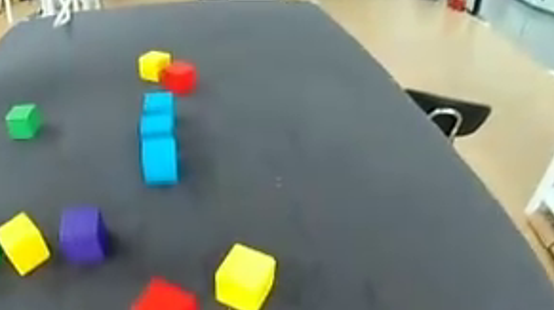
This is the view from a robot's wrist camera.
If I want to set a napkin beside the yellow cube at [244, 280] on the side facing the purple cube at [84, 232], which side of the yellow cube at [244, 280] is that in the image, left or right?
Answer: left
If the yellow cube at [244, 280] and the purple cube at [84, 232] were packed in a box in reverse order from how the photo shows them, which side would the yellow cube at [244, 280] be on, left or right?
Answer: left
